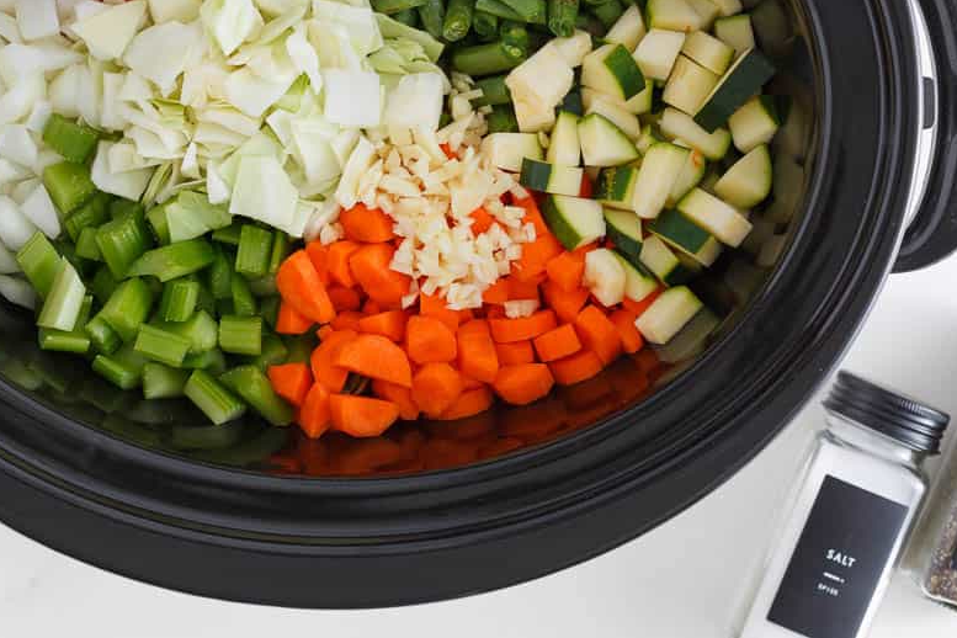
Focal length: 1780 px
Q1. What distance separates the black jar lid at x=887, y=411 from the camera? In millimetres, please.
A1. About 631 mm from the camera.

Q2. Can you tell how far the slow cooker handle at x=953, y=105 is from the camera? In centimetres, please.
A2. Estimated at 58.9 cm.

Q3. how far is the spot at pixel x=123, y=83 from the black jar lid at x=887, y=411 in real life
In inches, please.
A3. Straight line: 11.6 in.

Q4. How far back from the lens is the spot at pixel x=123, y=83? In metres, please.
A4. The spot at pixel x=123, y=83 sits about 0.641 m away.

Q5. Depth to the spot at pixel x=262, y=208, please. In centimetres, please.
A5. 62.8 cm from the camera.

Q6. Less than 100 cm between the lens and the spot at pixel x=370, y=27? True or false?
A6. true

